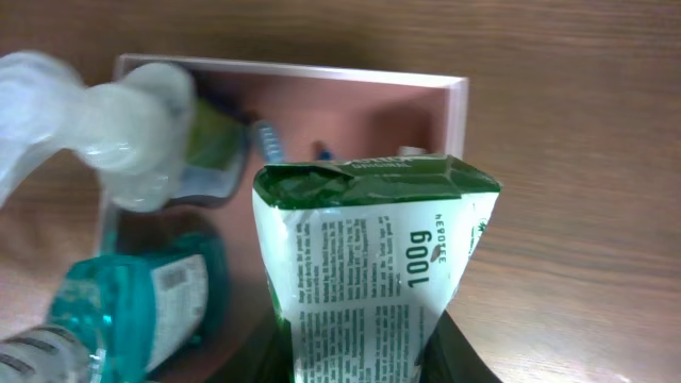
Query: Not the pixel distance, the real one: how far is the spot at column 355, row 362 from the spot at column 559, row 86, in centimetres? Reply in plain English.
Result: Best guess: 27.9cm.
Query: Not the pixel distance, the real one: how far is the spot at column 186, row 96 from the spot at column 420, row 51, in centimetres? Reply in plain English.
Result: Best guess: 18.1cm.
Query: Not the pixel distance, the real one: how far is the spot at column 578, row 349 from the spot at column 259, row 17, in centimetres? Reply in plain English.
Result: Best guess: 36.0cm.
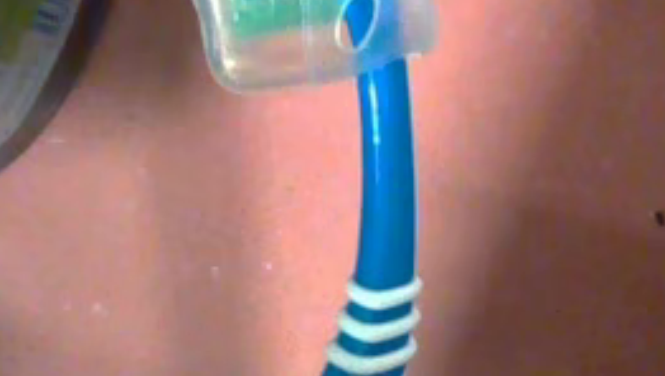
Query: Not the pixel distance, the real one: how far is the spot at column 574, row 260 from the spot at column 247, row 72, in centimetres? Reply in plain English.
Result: Best guess: 10.2cm.
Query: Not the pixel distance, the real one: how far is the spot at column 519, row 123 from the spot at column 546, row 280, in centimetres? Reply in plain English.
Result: Best guess: 3.2cm.
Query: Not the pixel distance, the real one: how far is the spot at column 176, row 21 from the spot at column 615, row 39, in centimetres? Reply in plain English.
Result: Best guess: 9.0cm.
